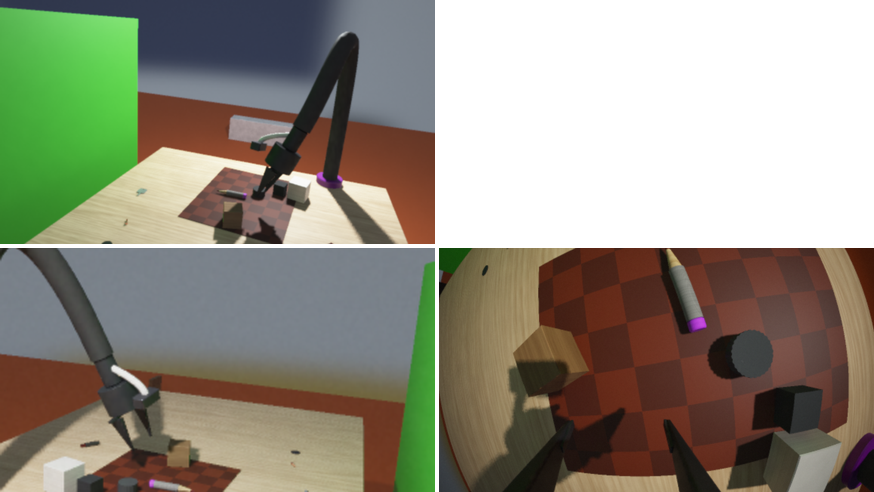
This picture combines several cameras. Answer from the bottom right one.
* **remaining TCP advance to the marker seen at x=685, y=293:** 6.5 cm
* **closest to fingertips between the coin seen at x=485, y=269 and the cap seen at x=749, y=354:** the cap
* **the cube seen at x=549, y=360 left/right from fingers:** 6.2 cm left
* **end effector line-up move for the marker seen at x=685, y=293:** 5.7 cm right, then 8.3 cm up
* **the cube seen at x=549, y=360 approach depth from the jaw tips:** 4.5 cm
* **Camera frame vertical offset sign from the tool axis for the cube seen at x=549, y=360:** up
